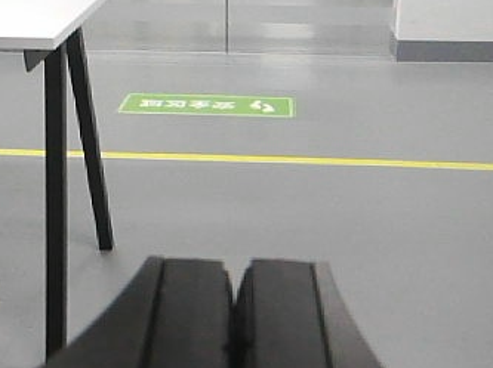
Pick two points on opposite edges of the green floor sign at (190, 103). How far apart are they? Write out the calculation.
Real span ≈ 73.0 cm
Opposite edges: (123, 102), (293, 107)
Apparent span = √((293 − 123)² + (107 − 102)²) = 170 px
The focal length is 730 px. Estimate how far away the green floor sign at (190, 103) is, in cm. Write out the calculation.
Depth = focal length × real span / apparent span = 730 × 73.0 / 170 = 313.5 cm
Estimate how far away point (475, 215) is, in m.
2.15
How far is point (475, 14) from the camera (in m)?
3.65
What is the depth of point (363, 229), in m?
2.07
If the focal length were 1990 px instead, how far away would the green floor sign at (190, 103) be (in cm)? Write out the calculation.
Depth = focal length × real span / apparent span = 1990 × 73.0 / 170 = 854.5 cm
